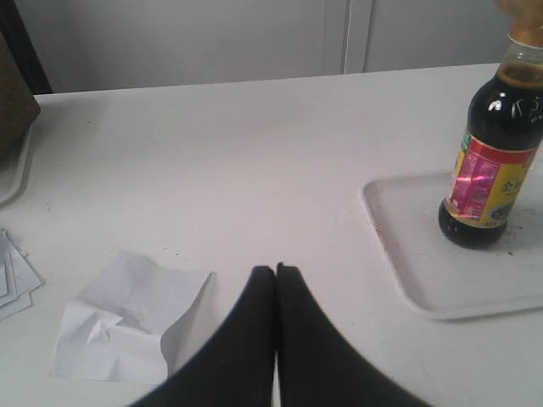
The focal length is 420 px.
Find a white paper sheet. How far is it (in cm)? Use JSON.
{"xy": [115, 322], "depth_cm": 37.2}
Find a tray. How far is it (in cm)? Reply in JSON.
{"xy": [447, 281], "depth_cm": 41.8}
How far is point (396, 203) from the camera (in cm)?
50.2
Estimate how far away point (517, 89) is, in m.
0.326
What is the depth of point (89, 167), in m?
0.576
